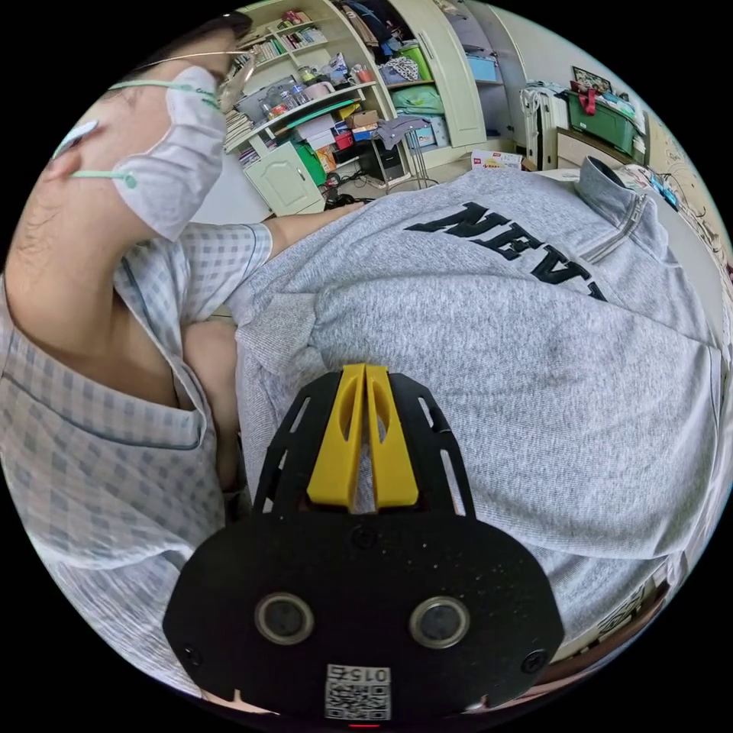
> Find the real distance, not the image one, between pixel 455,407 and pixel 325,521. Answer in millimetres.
126 mm or so.
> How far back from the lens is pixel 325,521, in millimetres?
Its depth is about 47 mm.
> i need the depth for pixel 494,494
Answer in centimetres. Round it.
Maybe 11 cm.
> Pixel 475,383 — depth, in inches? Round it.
6 in or so.
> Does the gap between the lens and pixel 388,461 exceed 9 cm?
no
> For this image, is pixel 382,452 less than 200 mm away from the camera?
yes
